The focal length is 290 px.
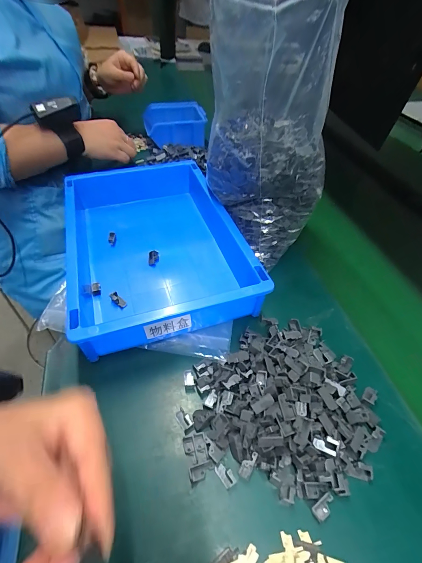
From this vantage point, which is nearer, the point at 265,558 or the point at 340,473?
the point at 265,558

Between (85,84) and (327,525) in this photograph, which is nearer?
(327,525)

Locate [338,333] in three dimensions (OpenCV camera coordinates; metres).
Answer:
(0.152, 0.062, 0.346)

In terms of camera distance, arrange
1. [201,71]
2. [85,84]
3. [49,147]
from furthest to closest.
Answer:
[201,71] > [85,84] > [49,147]

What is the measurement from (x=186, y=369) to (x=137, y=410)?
6.2 cm

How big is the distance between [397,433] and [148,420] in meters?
0.239

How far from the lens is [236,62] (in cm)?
37.9

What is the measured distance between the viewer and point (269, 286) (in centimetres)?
30.6

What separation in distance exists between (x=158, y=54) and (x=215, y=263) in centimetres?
117.4

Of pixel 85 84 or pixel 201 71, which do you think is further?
pixel 201 71

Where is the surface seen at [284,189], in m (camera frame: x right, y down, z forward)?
(0.091, -0.115, 0.363)

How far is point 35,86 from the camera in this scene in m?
0.495

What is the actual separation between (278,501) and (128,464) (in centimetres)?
13.1

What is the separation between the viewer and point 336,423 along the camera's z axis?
263 millimetres

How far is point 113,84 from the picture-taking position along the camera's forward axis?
0.668 meters

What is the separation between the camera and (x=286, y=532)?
22.7 centimetres

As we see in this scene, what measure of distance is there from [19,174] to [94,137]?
149mm

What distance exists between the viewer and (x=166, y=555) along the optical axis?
218mm

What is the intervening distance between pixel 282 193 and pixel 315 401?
0.798 feet

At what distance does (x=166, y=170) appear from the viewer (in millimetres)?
479

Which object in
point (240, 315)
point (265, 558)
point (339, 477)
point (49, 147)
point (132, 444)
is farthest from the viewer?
point (49, 147)

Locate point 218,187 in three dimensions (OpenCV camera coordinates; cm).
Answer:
(1.0, -12.6, 39.3)

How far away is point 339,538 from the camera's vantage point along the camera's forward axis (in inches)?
8.92
